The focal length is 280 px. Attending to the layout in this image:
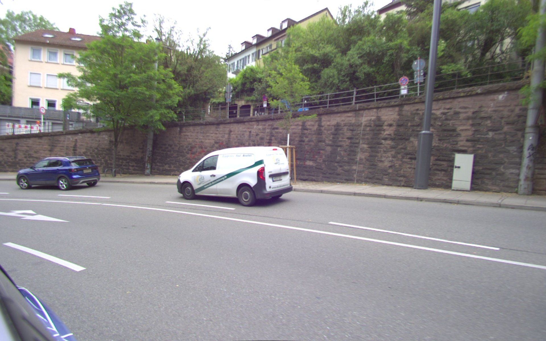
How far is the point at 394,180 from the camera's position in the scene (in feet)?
42.5

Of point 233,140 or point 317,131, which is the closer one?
point 317,131

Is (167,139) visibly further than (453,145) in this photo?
Yes

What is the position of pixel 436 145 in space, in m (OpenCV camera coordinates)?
(7.11, -0.99, 12.05)

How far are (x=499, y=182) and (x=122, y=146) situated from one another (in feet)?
74.1

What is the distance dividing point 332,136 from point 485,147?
6463 millimetres

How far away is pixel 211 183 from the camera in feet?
31.3

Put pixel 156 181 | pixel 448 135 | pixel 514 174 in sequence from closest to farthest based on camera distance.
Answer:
pixel 514 174 → pixel 448 135 → pixel 156 181

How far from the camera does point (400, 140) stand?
13.0 meters

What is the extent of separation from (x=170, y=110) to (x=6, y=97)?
36235 mm

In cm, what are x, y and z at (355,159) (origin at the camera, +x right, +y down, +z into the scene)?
(436, -47, 1419)

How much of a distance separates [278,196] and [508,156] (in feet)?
29.4

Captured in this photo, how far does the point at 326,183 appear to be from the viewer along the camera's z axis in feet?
46.4

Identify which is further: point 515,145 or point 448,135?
point 448,135

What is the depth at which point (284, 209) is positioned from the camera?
26.6ft

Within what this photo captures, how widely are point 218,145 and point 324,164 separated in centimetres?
736

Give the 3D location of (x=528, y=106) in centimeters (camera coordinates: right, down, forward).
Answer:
(936, -222, 1023)

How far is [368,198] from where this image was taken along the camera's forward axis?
9675 mm

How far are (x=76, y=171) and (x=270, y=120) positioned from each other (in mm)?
10419

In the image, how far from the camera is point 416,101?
1281cm

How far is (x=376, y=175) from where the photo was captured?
13492 millimetres

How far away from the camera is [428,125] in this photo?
37.6 ft

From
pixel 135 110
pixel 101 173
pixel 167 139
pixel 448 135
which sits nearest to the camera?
pixel 448 135
